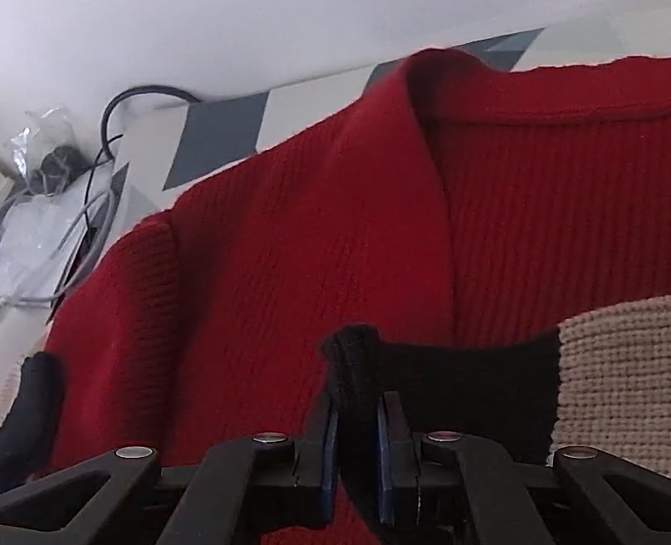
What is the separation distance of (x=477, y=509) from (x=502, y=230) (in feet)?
0.581

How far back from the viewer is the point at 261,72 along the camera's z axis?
0.436 metres

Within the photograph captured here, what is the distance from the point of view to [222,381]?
271mm

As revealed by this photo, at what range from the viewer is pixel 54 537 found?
64mm

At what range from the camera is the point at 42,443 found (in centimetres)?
30.0

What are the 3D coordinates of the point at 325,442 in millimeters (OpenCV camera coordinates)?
(-2, 29, 103)

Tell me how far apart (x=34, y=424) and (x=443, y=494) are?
0.934 ft

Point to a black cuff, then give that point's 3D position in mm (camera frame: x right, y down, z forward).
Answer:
[355, 387], at (4, 24, 129)

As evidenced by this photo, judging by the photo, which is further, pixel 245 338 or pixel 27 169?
pixel 27 169

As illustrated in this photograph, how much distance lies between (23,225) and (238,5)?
14.67 inches

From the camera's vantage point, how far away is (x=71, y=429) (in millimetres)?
295

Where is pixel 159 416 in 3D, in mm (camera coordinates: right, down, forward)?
(-82, 67, 278)

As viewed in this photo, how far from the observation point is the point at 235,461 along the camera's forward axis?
0.288 feet

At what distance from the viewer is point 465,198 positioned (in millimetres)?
257

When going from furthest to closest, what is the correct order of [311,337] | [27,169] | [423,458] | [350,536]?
[27,169]
[311,337]
[350,536]
[423,458]

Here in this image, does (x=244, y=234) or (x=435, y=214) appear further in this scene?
(x=244, y=234)

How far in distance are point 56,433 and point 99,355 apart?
5.4 cm

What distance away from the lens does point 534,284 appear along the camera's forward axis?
21.5 centimetres
